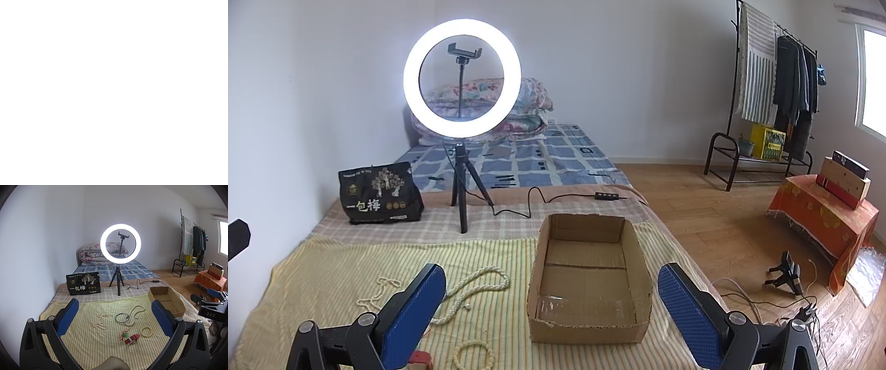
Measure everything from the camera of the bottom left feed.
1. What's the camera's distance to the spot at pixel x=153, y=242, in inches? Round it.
Around 71in.
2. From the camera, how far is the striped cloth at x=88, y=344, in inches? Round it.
10in or so.
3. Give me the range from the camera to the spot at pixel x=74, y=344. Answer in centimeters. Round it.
It's 24cm away.
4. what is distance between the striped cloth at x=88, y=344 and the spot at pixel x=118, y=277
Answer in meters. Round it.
About 0.46m apart.
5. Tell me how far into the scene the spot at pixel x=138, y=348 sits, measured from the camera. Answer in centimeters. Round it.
It's roughly 24cm from the lens.
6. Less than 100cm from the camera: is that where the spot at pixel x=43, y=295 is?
yes
